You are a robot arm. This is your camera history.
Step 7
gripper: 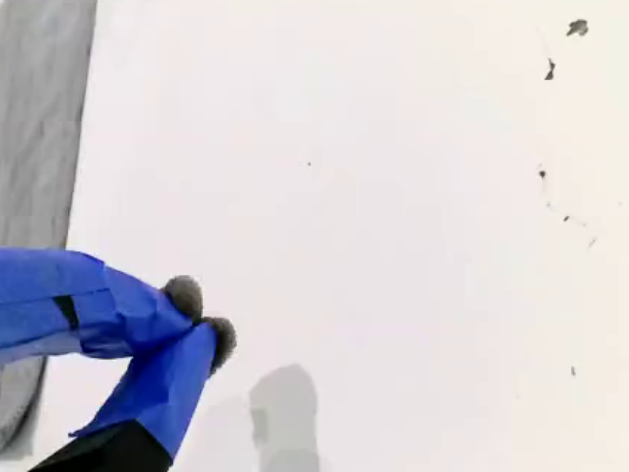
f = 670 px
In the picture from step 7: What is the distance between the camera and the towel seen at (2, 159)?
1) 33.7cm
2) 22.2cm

1

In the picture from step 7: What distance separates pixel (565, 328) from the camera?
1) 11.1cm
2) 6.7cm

1

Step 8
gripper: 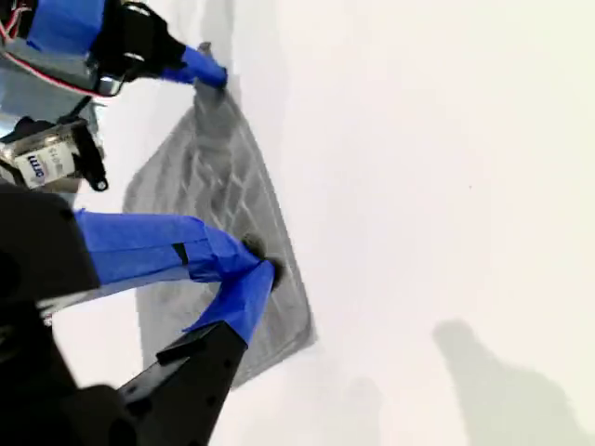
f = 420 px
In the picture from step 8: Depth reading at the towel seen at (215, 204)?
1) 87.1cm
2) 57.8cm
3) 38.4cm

3

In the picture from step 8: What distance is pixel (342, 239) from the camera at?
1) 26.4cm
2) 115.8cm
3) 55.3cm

1

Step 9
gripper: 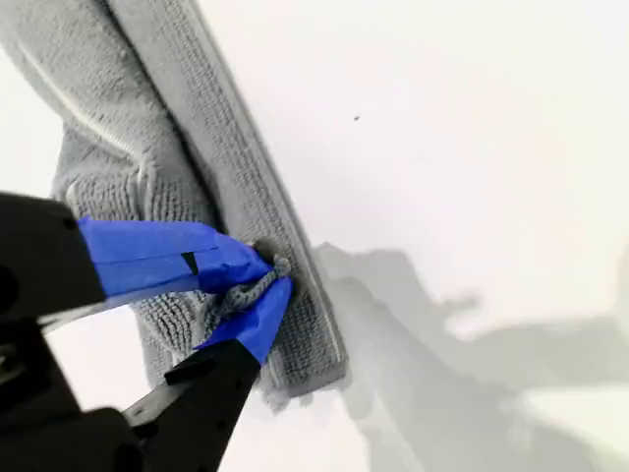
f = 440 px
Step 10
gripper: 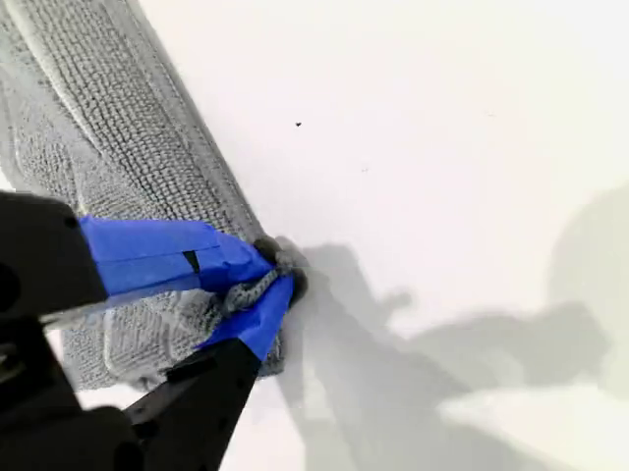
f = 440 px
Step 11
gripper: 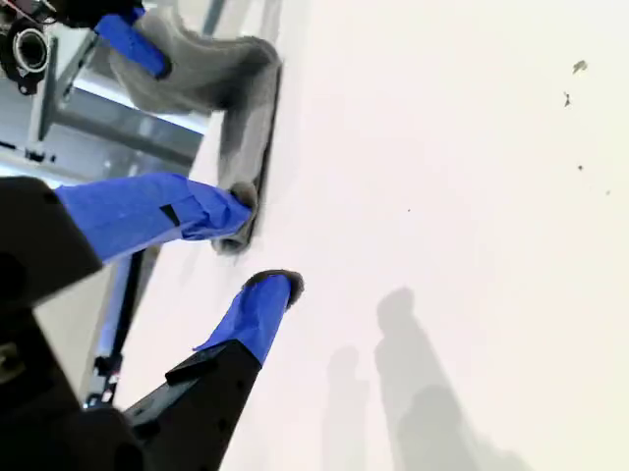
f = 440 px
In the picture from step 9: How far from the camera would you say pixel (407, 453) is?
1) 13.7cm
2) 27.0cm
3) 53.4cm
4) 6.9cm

1

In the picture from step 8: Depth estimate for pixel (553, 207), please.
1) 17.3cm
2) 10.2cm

1

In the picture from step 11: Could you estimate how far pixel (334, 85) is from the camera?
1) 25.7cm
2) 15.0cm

1

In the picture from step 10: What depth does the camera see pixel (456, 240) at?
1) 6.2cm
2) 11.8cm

2

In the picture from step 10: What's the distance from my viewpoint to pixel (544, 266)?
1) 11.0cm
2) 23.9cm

1

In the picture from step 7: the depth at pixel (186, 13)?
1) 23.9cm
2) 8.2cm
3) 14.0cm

1

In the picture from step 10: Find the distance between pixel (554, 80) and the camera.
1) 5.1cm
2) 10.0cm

2

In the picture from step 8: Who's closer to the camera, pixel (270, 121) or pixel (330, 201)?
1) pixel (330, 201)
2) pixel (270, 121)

1

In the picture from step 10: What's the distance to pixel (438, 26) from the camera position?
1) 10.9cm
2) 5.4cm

1

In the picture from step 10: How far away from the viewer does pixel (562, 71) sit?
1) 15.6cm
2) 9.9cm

2

